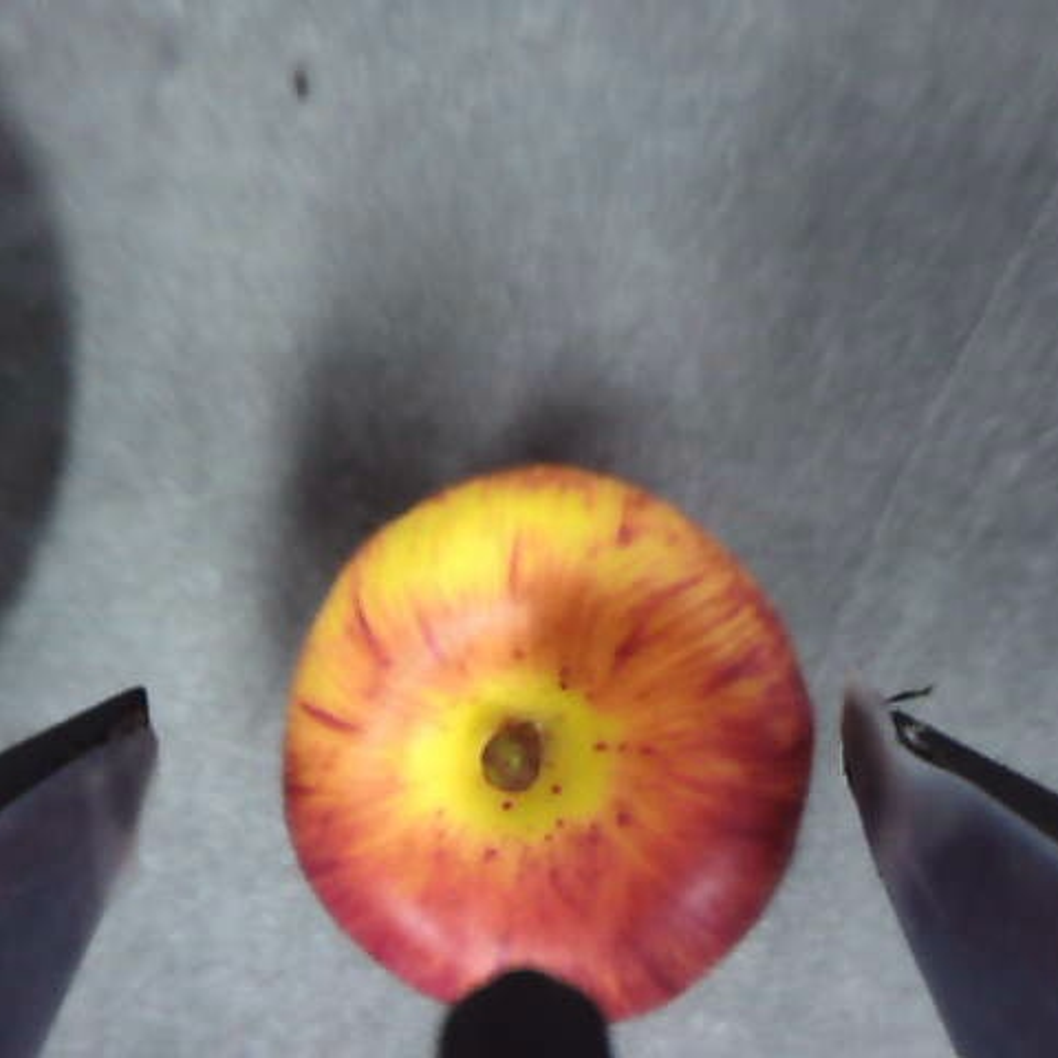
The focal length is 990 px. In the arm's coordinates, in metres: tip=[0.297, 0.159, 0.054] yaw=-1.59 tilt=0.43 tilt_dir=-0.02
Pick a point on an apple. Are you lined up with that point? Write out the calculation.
Apple: at (549, 739)
Where the gripper would land: (508, 717)
Error right in the picture ≈ 0.005 m
Error up in the picture ≈ 0.000 m
Picture right, in the arm's axes = (cos(yaw), sin(yaw)) = (cos(-1.59), sin(-1.59)) = (-0.019, -1.000)
Picture up, in the arm's axes = (-sin(yaw), cos(yaw)) = (1.000, -0.019)
Move = error right * picture right + error up * picture up = 0.005 * (-0.019, -1.000) + 0.000 * (1.000, -0.019) = (0.000, -0.005) m
New position = tip + move = (0.297, 0.159) + (0.000, -0.005) = (0.297, 0.154) m
Distance to move = sqrt(0.000^2 + (-0.005)^2) = 0.005 m
Lined up (within 0.02 m)? 0.005 < 0.02, so yes
